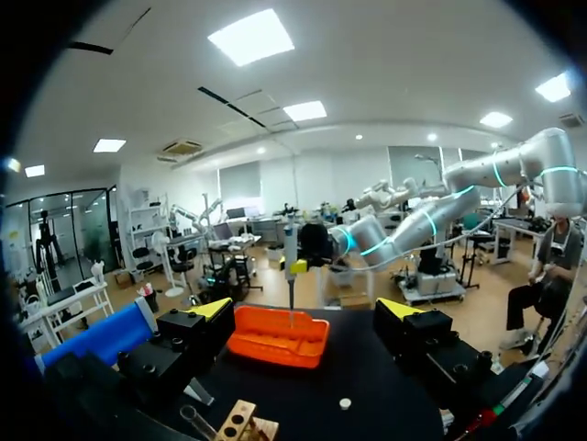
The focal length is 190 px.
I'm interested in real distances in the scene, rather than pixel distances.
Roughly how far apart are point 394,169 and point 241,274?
4.422 meters

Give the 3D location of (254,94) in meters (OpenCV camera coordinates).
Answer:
(-0.620, -1.739, 2.001)

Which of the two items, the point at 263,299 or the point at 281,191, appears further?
the point at 281,191

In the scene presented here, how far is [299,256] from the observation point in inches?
19.44

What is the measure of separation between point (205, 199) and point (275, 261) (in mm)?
1791

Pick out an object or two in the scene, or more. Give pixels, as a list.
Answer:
- test tube [194, 422]

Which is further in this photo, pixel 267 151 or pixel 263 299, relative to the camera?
pixel 267 151

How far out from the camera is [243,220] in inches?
214.70

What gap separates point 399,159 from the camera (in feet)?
14.798

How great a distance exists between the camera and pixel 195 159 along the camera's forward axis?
4075 millimetres

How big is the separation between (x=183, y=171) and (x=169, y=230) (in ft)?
6.028

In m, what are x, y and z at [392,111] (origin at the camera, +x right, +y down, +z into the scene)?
(1.540, -2.045, 2.662)

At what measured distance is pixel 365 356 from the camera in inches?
16.53

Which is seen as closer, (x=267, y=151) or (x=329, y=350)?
(x=329, y=350)

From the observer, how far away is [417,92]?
6.090 feet

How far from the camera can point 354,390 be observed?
12.41 inches

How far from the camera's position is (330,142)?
432.9cm

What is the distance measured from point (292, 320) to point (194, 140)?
387.9cm
